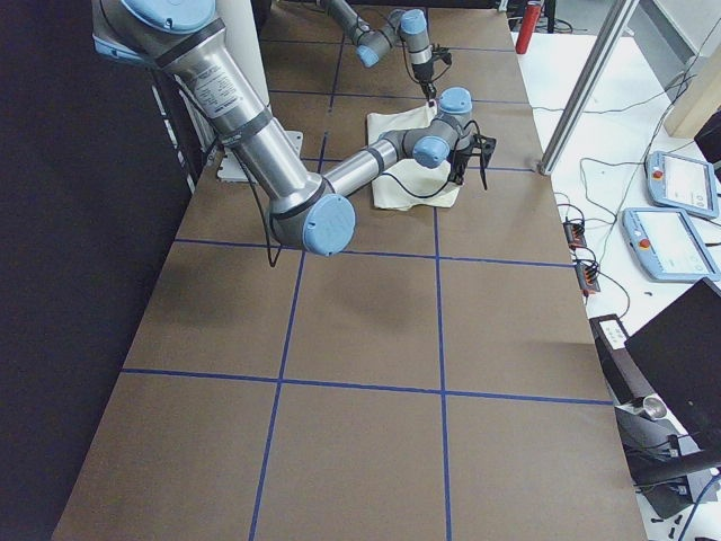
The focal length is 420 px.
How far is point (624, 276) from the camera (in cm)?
131.8
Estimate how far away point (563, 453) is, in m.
0.924
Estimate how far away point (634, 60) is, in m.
2.073
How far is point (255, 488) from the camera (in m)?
0.887
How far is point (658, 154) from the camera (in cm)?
161.5
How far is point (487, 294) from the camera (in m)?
1.159
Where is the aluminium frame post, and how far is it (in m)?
(608, 35), 1.048 m
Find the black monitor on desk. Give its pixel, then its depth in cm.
(677, 351), 86.8 cm
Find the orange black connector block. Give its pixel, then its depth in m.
(575, 232), 1.375 m
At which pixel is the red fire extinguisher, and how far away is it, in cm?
(530, 18), 196.4 cm
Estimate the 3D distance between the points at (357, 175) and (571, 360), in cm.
70.9
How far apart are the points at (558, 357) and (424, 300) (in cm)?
36.5
